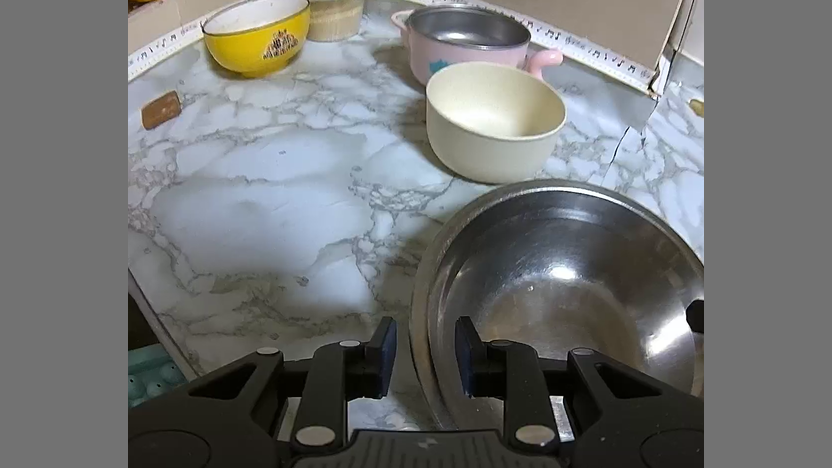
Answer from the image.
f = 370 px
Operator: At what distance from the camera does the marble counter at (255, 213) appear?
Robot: about 10.7 in
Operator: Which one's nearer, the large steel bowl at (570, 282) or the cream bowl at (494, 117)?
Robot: the large steel bowl
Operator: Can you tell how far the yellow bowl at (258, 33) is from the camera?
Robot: about 12.7 in
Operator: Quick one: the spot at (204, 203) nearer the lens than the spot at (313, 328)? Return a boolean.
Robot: false
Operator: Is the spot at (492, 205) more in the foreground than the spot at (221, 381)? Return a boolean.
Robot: false
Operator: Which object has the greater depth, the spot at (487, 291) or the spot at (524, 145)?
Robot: the spot at (524, 145)
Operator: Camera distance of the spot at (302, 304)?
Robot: about 9.0 in
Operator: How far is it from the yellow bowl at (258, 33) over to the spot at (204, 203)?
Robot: about 7.4 in
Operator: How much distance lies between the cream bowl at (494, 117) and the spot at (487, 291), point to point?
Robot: about 7.7 in
